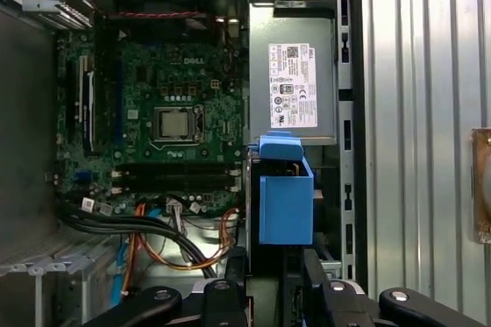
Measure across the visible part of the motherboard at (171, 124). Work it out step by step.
Real size ~ 24.1 cm
Opposite edges: (57, 122), (241, 126)
Size in the image = sqrt((241 - 57)**2 + (126 - 122)**2) = 184 px
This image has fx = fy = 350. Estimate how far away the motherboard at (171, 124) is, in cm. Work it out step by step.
Distance = focal length * real size / size in the image = 350 * 24.1 / 184 = 45.8 cm
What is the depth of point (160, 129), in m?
0.450
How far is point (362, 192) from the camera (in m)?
0.302
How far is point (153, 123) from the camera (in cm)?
44.8
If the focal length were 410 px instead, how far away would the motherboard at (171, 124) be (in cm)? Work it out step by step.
Distance = focal length * real size / size in the image = 410 * 24.1 / 184 = 53.7 cm
